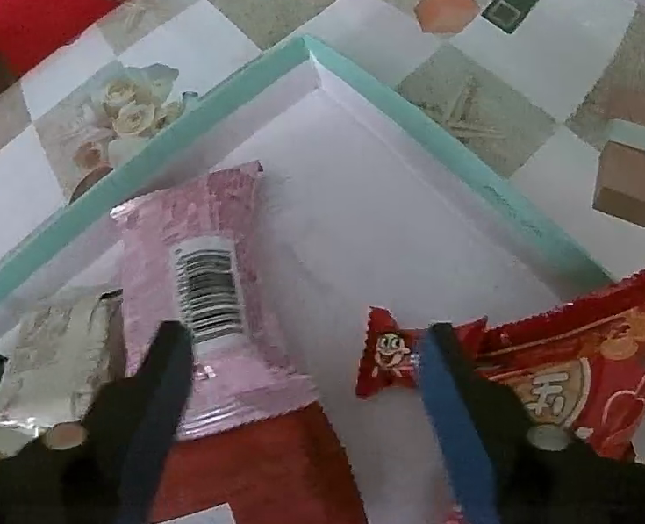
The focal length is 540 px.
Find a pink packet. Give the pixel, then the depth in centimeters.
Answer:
(204, 267), 16.3 centimeters

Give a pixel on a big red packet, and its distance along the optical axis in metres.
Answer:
(582, 381), 0.109 metres

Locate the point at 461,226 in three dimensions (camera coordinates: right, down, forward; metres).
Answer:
(0.049, -0.012, 0.188)

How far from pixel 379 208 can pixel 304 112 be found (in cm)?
5.9

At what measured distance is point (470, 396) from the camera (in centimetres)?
9.2

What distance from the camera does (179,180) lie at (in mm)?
219

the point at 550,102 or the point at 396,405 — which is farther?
the point at 550,102

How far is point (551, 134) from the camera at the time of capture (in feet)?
0.618

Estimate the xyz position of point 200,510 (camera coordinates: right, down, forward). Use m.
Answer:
(-0.034, 0.074, 0.144)

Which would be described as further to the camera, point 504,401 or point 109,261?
point 109,261

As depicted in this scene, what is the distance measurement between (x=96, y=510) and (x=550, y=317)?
12.1 cm

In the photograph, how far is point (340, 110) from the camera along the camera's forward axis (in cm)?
22.1

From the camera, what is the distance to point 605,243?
0.169 meters

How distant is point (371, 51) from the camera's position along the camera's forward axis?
23.2 centimetres

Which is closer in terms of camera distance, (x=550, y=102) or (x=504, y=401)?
(x=504, y=401)

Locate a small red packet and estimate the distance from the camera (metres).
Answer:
(390,352), 0.162 metres

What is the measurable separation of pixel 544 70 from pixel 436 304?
0.105m

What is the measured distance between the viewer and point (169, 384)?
0.321 feet

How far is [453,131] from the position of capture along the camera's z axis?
20.5 centimetres

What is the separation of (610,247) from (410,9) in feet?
0.474
